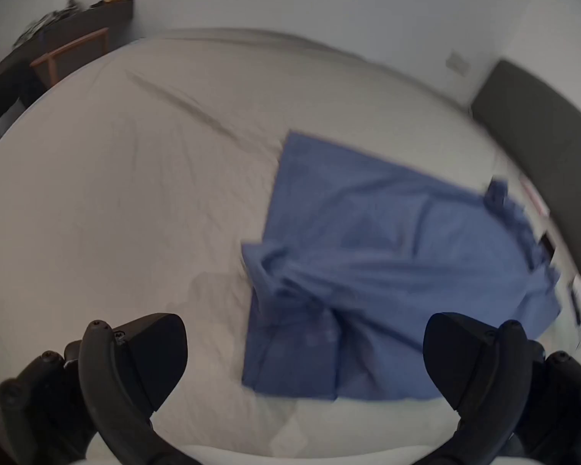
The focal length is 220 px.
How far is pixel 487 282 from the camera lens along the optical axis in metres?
0.23

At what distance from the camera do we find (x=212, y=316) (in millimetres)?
158

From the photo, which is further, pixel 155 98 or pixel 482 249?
pixel 155 98

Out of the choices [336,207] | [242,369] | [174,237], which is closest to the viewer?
[242,369]

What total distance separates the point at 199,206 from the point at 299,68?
1.859ft

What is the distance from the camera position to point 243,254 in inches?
7.49

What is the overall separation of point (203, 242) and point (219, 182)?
76 millimetres

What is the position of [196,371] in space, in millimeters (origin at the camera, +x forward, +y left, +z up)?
(132, 71, -104)

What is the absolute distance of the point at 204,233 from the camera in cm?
19.4

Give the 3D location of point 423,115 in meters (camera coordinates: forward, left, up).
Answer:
(0.544, -0.431, 0.373)

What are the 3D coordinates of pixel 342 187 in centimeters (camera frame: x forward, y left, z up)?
(26.4, -6.6, 5.6)

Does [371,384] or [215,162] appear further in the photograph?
[215,162]

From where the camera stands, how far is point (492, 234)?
0.29 meters

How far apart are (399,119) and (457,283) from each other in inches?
17.34

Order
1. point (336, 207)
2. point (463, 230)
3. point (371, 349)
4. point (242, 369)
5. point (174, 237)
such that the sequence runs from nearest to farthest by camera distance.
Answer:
1. point (242, 369)
2. point (371, 349)
3. point (174, 237)
4. point (336, 207)
5. point (463, 230)

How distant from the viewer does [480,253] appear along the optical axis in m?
0.26

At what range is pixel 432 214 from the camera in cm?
27.7

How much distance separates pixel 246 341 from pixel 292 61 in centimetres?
74.2

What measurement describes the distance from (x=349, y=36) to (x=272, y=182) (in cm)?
114.1

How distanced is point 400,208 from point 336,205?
0.323ft

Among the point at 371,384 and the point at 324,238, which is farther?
the point at 324,238

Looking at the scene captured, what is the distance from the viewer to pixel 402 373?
15.3cm

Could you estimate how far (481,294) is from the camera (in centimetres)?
21.4
